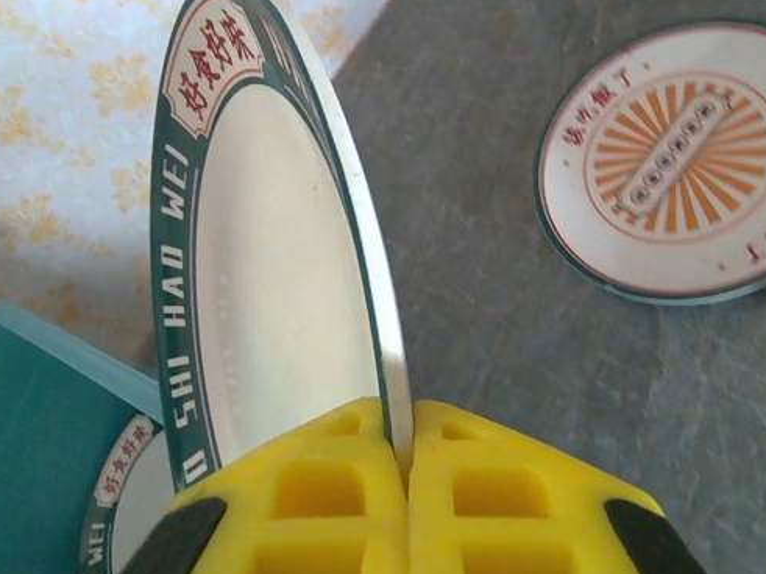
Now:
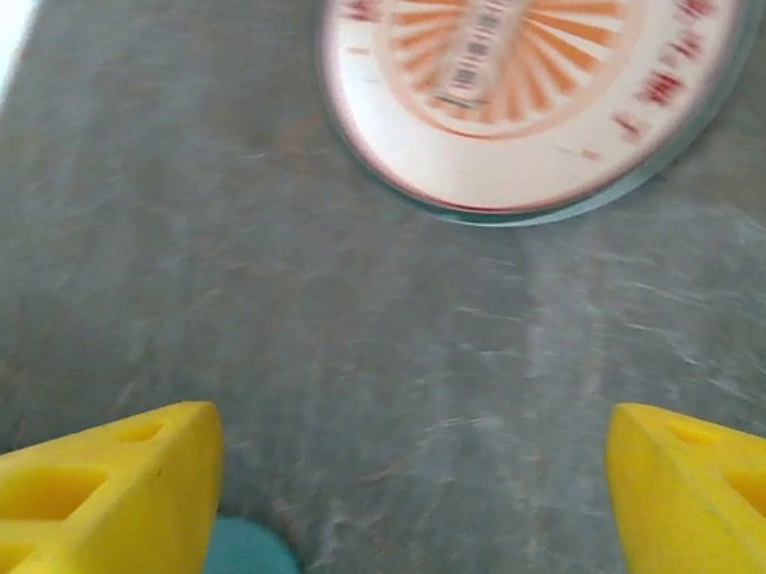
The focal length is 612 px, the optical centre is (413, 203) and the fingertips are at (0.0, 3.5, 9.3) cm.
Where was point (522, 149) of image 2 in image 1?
[671, 253]
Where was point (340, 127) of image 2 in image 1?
[542, 210]
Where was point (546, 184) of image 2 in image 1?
[684, 280]
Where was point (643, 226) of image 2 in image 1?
[753, 326]
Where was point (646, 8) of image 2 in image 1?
out of view
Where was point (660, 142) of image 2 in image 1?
out of view
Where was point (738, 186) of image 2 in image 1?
out of view
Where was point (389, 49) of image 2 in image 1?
[588, 166]
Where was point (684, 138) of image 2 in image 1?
out of view
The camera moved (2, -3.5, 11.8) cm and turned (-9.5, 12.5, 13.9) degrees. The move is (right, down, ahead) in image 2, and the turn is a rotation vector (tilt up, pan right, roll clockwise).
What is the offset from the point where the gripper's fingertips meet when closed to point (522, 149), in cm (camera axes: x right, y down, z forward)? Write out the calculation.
In image 1: (671, 253)
Lens distortion: small
With the camera's turn undone = (671, 253) rotated by (9.5, -12.5, -13.9) degrees = (519, 108)
Disparity in y = 108 - 149 = -41 px
Pixels from centre = 108 - 203 = -95 px
Depth = (focal length * move down - pixels from centre * move ahead) / disparity = (612 * (-3.5) - (-95) * 11.8) / (-41) = (-2142 - (-1121)) / (-41) = -1021 / (-41) = 24.9 cm
Right of the camera = (x - centre x) * depth / focal length = (522 - 413) * 24.9 / 612 = 4.4 cm
Down from the camera = (y - centre y) * depth / focal length = (149 - 203) * 24.9 / 612 = -2.2 cm
Offset = (right, down, depth) - fingertips = (4.4, -2.2, 24.9) - (0.0, 3.5, 9.3) = (4.4, -5.7, 15.6) cm
Between the fingers? no
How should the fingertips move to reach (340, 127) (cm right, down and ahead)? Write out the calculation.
In image 1: (542, 210)
Lens distortion: small
With the camera's turn undone = (542, 210) rotated by (9.5, -12.5, -13.9) degrees = (394, 94)
Disparity in x = 394 - 340 = 54 px
Pixels from centre = 394 - 413 = -19 px
Depth = (focal length * move right - pixels from centre * move ahead) / disparity = (612 * 2 - (-19) * 11.8) / 54 = (1224 - (-224.2)) / 54 = 1448.2 / 54 = 26.8 cm
Right of the camera = (x - centre x) * depth / focal length = (340 - 413) * 26.8 / 612 = -3.2 cm
Down from the camera = (y - centre y) * depth / focal length = (127 - 203) * 26.8 / 612 = -3.3 cm
Offset = (right, down, depth) - fingertips = (-3.2, -3.3, 26.8) - (0.0, 3.5, 9.3) = (-3.2, -6.8, 17.5) cm
Between the fingers? no
